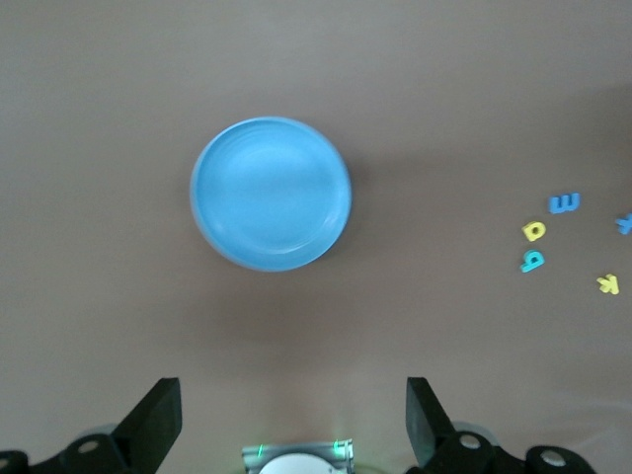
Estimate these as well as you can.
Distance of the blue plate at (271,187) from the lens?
494 millimeters.

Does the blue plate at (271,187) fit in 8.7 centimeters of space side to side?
No.

